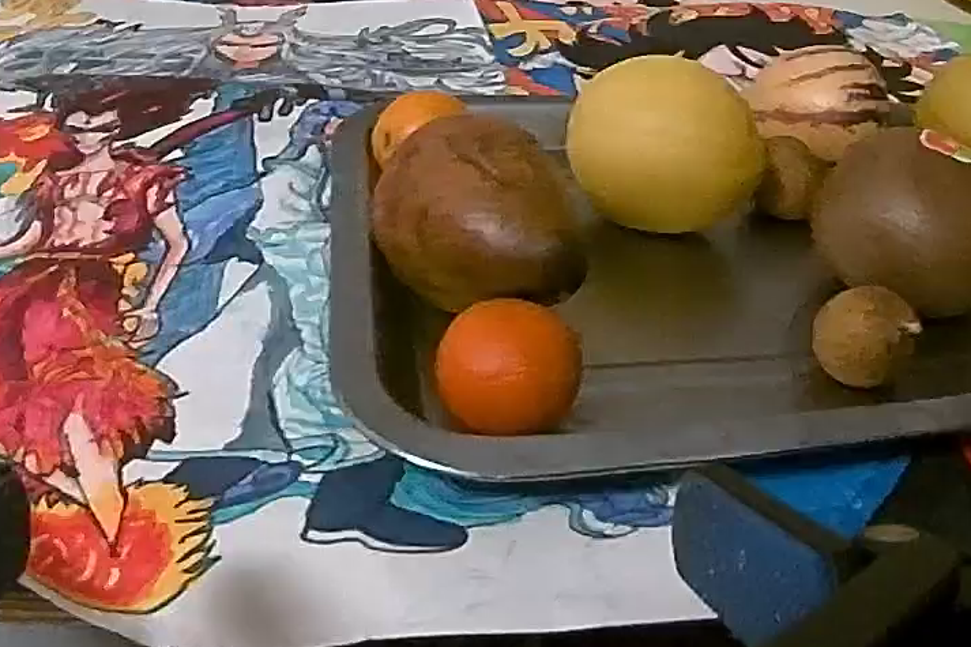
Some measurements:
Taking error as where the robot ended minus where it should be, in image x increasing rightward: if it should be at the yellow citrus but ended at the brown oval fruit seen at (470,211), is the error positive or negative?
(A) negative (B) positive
(A)

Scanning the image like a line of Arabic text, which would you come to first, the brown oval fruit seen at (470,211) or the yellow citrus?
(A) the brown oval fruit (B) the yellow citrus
(B)

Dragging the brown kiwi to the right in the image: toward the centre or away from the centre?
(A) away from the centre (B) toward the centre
(A)

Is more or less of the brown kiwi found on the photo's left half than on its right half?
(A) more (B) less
(B)

